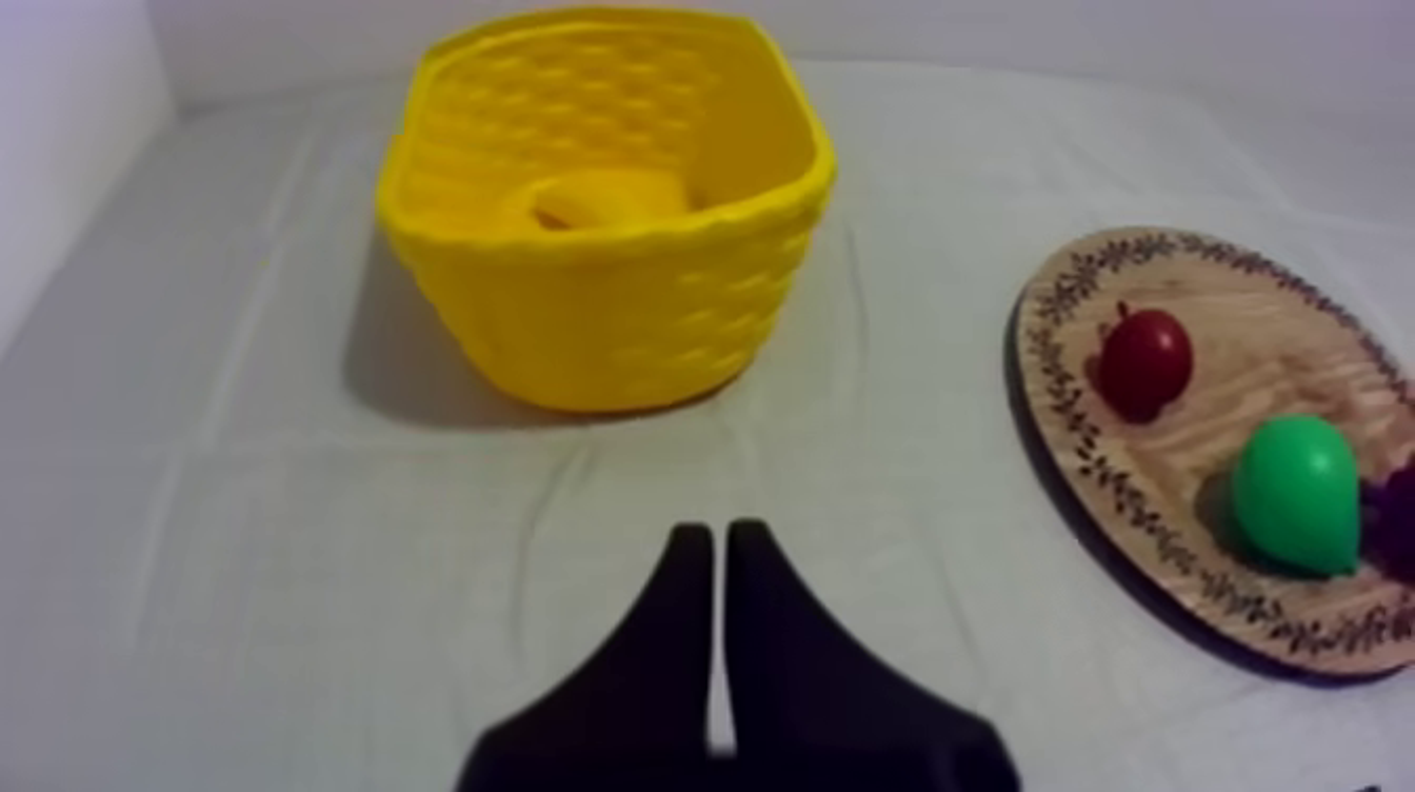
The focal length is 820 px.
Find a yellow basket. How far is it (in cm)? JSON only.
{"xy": [630, 338], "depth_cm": 33.5}
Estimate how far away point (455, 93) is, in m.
0.433
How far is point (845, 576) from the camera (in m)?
0.327
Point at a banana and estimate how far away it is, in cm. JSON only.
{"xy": [599, 199], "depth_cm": 49.5}
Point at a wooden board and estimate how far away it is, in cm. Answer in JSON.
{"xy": [1253, 338], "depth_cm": 43.7}
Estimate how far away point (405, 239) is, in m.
0.297
